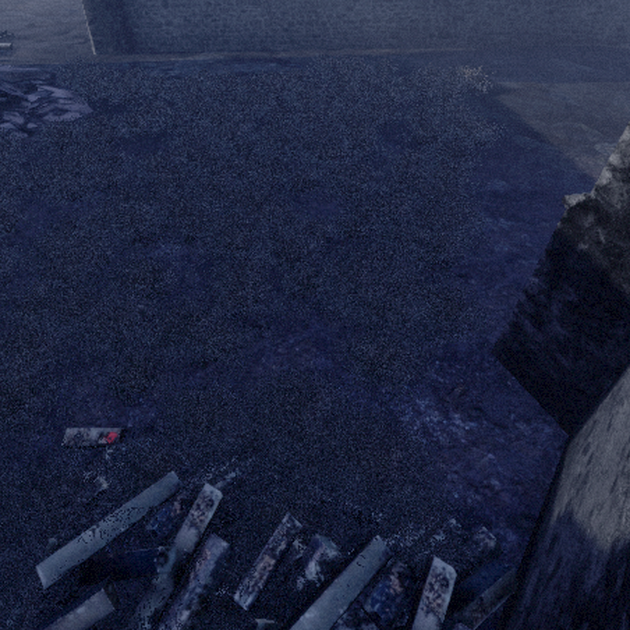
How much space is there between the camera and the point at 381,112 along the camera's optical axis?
11798 millimetres

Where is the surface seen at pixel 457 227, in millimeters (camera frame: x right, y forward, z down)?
(2377, 7719, -1455)

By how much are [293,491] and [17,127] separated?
11634 millimetres

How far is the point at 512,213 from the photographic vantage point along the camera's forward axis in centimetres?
863

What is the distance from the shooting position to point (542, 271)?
16.2ft

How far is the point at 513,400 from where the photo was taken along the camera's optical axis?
5430 millimetres

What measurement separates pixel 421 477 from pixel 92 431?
11.4 ft

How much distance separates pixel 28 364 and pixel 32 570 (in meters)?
2.28

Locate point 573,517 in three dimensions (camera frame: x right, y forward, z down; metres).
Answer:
(1.84, 3.30, 1.46)

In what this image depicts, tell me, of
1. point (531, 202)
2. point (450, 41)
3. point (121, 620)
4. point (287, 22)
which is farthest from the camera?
point (450, 41)

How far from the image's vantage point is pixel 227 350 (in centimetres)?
554

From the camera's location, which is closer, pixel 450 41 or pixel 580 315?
pixel 580 315

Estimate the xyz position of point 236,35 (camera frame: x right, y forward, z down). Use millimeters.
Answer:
(-2972, 16584, -10333)

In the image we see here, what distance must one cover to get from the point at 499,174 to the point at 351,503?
8.22 metres

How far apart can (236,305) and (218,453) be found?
7.59ft

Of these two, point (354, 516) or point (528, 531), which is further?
point (528, 531)

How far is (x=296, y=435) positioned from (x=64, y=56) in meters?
18.0

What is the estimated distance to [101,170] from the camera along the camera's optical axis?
8665mm

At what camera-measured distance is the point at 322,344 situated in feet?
19.5

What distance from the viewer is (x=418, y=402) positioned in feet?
17.5

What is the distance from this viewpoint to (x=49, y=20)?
66.9 feet

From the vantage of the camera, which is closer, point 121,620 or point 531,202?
point 121,620

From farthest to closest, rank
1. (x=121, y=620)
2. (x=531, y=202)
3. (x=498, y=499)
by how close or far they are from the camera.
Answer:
(x=531, y=202) → (x=498, y=499) → (x=121, y=620)
